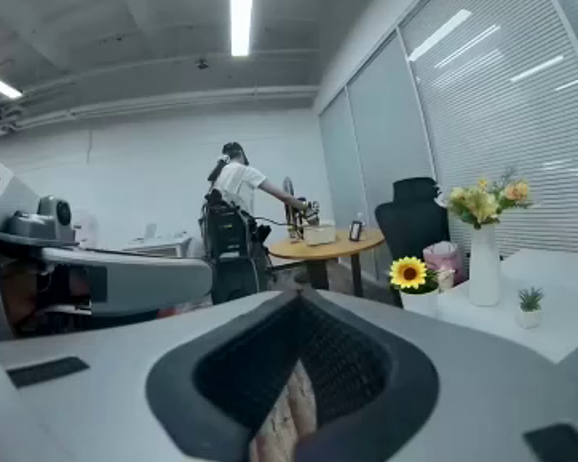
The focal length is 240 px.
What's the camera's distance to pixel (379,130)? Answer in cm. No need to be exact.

203 cm from the camera.

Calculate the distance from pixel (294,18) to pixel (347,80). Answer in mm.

Approximately 1144 mm.

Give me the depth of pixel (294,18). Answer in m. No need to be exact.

I'd estimate 2.25 m.

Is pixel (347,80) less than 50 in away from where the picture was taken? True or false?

False

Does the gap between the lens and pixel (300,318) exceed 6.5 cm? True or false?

True

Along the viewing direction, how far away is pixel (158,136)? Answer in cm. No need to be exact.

Approximately 294 cm.

